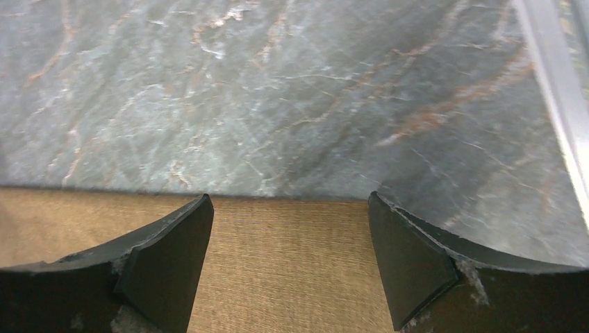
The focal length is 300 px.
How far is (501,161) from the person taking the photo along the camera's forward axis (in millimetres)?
132

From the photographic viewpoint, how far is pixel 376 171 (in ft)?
0.507

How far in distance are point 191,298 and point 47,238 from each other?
247mm

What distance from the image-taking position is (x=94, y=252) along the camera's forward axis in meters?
0.080

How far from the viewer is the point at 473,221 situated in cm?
13.9

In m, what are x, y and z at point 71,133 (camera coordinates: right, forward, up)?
(-0.186, 0.251, 0.029)

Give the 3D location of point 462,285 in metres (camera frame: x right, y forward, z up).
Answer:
(0.039, 0.068, -0.027)

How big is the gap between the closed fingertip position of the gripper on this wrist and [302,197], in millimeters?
24

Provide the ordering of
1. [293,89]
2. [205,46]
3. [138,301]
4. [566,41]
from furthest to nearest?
[205,46] → [293,89] → [566,41] → [138,301]

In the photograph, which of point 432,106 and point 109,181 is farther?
point 109,181

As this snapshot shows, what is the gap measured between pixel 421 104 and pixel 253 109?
0.093 meters

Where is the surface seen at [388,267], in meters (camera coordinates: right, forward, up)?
(0.038, 0.119, -0.040)

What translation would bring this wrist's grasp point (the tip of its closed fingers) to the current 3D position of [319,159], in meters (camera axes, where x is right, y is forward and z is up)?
(0.016, 0.017, 0.021)

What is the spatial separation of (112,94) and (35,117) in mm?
104

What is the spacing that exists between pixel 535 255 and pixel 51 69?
36.0 centimetres

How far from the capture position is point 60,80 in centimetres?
25.2

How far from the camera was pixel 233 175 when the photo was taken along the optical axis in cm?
19.0

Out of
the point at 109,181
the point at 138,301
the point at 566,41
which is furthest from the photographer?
the point at 109,181

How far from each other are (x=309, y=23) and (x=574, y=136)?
5.19 inches

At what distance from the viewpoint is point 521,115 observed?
129mm

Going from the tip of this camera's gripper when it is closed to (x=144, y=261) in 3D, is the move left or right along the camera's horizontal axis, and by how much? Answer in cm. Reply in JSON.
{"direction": "left", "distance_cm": 3.9}

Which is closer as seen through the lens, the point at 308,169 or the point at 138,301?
the point at 138,301

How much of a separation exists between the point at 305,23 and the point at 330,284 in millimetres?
146

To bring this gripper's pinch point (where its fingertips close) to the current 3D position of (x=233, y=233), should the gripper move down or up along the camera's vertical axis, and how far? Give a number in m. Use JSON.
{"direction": "down", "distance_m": 0.026}

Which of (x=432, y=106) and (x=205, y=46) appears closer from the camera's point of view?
(x=432, y=106)

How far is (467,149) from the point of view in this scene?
13.7cm

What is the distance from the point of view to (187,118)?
0.201 m
